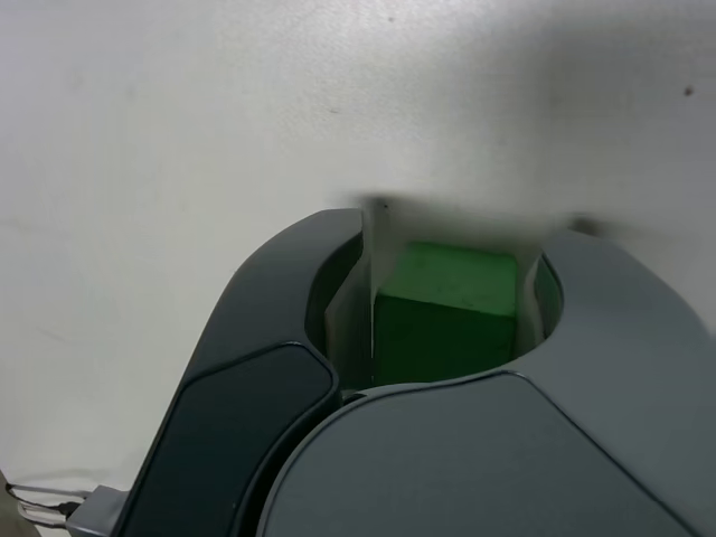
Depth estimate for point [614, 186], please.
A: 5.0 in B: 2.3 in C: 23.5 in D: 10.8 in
A: 5.0 in
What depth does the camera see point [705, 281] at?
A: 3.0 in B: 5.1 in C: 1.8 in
B: 5.1 in
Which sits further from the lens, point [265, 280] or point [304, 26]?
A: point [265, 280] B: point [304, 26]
B: point [304, 26]
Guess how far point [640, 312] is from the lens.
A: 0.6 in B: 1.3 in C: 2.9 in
C: 2.9 in
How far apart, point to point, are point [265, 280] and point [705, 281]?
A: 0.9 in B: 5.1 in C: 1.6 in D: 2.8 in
B: 5.1 in
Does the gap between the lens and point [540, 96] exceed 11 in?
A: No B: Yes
A: No
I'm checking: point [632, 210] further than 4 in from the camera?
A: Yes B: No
A: Yes
